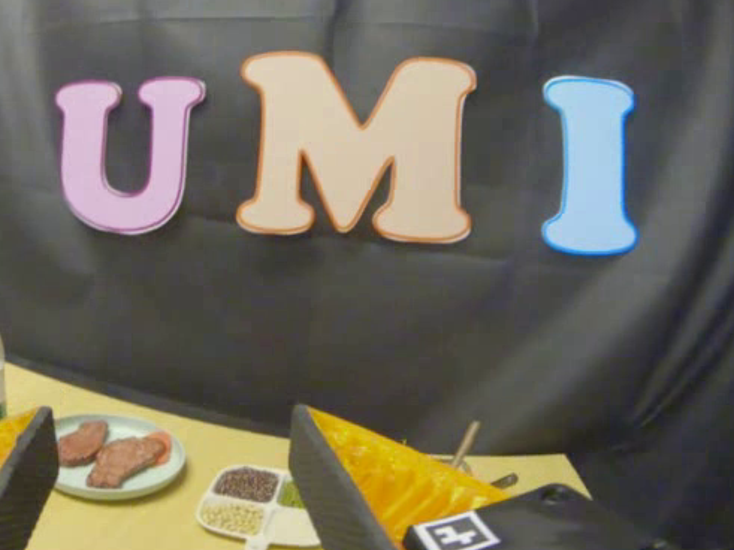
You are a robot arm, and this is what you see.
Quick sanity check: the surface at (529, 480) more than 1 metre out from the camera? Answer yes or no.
no
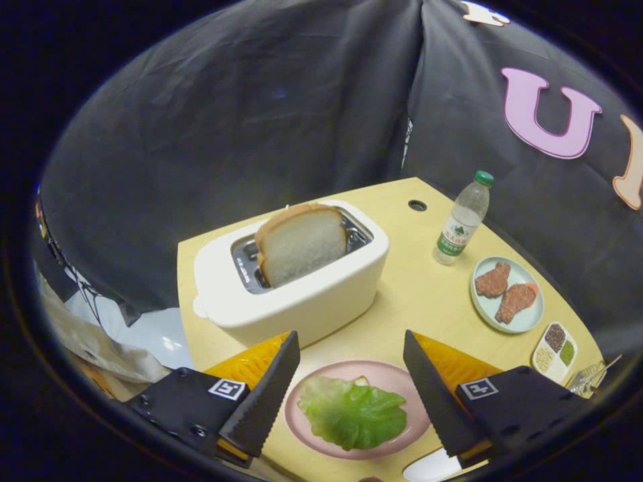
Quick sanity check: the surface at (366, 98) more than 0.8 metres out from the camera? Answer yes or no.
no
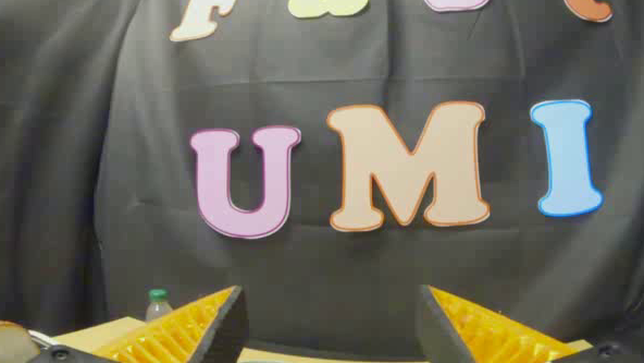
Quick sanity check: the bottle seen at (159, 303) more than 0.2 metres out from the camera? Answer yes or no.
yes
